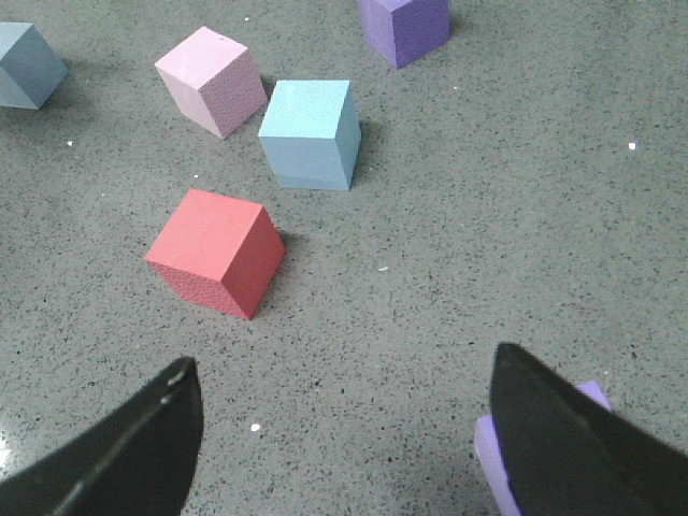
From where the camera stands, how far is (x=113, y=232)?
0.448m

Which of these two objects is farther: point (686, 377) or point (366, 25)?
point (366, 25)

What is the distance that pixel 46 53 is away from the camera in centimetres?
55.3

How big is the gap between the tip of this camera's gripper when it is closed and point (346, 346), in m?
0.244

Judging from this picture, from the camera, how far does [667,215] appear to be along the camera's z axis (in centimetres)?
37.0

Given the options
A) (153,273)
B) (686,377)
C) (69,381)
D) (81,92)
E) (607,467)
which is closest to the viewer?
(607,467)

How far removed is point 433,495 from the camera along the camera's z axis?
11.86 inches

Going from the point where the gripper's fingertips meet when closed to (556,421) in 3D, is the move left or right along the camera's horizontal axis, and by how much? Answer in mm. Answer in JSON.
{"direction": "right", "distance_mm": 32}

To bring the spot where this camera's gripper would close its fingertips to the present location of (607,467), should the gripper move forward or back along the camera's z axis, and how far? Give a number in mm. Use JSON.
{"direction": "back", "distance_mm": 45}

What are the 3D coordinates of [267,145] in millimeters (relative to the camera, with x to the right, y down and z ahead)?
(-56, -76, 402)

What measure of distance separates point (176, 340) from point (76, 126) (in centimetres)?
27.9

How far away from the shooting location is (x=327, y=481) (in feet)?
1.032

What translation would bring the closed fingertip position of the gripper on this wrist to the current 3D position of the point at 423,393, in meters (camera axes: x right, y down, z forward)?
(0.049, 0.061, 0.216)

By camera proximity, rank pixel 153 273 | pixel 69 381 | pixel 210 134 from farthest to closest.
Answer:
pixel 210 134 → pixel 153 273 → pixel 69 381

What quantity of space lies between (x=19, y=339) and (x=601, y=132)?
476 millimetres

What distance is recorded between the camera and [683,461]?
0.071 metres

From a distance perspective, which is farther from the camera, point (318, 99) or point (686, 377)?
point (318, 99)

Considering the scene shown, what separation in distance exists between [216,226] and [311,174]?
9.8 cm

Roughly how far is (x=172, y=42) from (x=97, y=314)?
0.324 metres

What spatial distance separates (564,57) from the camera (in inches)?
18.45

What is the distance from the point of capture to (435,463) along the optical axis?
0.310m

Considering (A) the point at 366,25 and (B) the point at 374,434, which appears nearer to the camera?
(B) the point at 374,434

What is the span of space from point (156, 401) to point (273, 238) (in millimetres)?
290

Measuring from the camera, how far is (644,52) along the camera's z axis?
0.457 m

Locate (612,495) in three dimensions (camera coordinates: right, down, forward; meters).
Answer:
(0.035, 0.032, 0.069)

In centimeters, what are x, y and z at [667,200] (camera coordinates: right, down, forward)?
(23.0, -3.2, 37.6)

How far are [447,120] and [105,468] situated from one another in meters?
0.421
